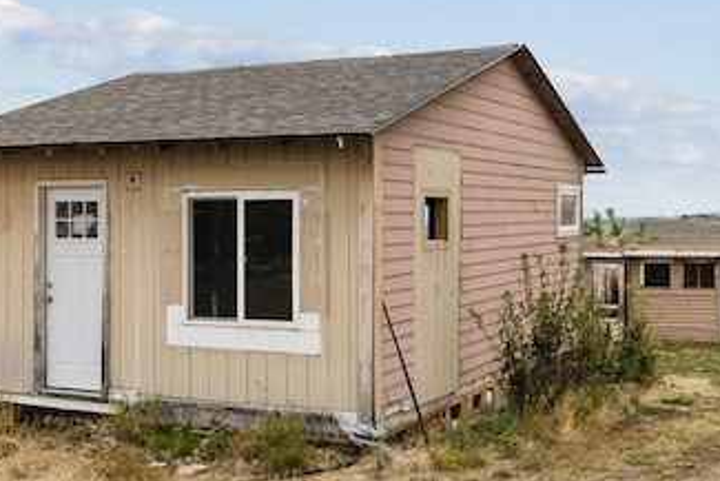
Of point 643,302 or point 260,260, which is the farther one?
point 643,302

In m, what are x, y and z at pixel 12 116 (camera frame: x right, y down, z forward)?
(-4.45, -1.60, 12.68)

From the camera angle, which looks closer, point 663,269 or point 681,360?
point 681,360

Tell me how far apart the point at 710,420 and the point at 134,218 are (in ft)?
24.9

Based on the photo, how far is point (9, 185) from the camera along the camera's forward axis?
38.2 ft

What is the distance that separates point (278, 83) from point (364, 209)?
3281 mm

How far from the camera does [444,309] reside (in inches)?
474

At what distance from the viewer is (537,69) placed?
562 inches

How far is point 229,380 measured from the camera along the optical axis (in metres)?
10.6

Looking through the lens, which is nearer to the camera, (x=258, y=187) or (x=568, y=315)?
(x=258, y=187)

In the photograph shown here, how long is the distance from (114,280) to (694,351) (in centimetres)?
1502

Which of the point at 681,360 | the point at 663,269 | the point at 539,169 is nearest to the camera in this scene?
the point at 539,169

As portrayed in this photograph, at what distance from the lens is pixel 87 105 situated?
1282 cm

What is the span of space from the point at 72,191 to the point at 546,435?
19.6ft

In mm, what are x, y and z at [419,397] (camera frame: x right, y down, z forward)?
(641, 1725, 11287)

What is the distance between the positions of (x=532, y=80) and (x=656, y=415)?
190 inches

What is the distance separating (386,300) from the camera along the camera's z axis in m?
10.4

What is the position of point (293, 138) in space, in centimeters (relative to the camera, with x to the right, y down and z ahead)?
(-66, -100, 997)

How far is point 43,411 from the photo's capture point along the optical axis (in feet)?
38.2

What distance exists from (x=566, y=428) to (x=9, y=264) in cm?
669

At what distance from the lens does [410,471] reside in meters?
9.85

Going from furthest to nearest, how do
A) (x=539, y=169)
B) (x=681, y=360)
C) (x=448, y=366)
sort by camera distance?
(x=681, y=360), (x=539, y=169), (x=448, y=366)

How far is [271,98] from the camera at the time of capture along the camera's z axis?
38.3 feet
